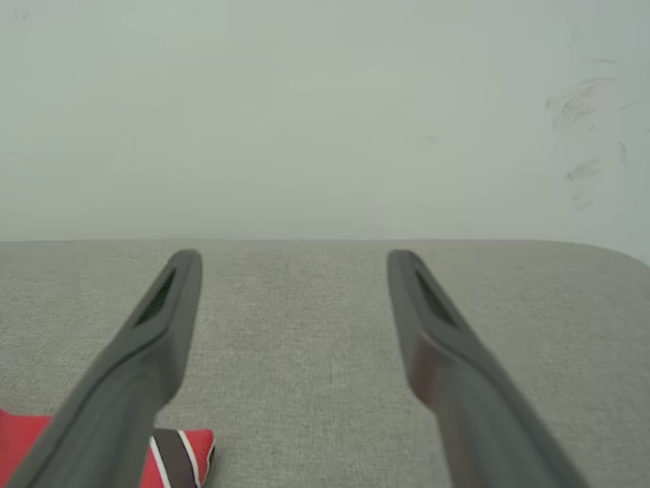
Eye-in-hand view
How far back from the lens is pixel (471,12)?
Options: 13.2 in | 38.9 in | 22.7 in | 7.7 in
22.7 in
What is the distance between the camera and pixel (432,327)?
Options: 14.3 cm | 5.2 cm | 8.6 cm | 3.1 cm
8.6 cm
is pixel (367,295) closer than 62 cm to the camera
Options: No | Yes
Yes
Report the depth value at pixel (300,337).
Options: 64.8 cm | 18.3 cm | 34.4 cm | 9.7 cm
34.4 cm
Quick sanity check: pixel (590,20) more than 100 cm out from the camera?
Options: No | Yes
No
